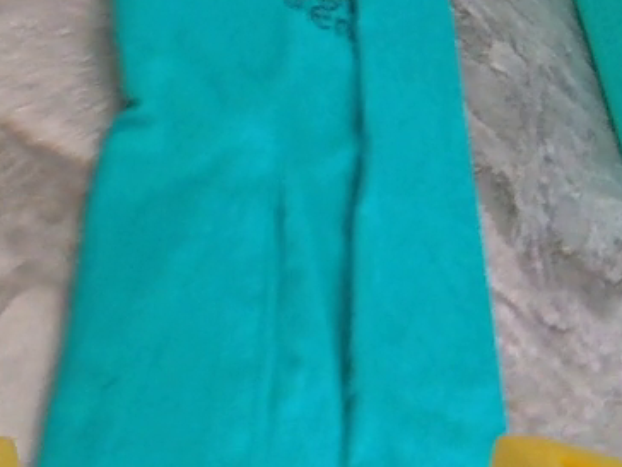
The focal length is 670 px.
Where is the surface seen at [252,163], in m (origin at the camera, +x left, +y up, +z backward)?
(0.025, 0.029, -0.277)

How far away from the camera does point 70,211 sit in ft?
0.724

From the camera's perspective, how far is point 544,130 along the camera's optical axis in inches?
19.92

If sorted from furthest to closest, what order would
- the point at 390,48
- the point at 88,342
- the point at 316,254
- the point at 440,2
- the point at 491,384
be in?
1. the point at 440,2
2. the point at 390,48
3. the point at 491,384
4. the point at 316,254
5. the point at 88,342

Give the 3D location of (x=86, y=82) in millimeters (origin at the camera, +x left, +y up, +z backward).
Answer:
(83, 56, -240)

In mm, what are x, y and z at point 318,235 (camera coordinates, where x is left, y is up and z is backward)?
(-3, -1, -295)

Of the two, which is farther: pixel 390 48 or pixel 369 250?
pixel 390 48

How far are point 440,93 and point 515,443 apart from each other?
336 mm

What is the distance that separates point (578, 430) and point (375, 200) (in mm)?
199

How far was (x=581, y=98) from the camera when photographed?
577 mm

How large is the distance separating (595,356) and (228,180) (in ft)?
0.992

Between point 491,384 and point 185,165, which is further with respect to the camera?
point 491,384

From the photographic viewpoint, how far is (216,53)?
0.941 feet

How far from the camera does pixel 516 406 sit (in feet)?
1.219

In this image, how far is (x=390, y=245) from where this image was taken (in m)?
0.325

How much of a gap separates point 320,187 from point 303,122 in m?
0.032

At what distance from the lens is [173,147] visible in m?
0.251

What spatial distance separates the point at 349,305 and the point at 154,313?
97mm

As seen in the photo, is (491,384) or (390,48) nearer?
(491,384)

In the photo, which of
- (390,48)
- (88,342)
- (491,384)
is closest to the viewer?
(88,342)

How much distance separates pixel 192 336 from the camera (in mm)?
233

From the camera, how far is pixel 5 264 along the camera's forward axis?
20.0 cm

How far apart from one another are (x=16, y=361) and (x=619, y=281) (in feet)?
1.473
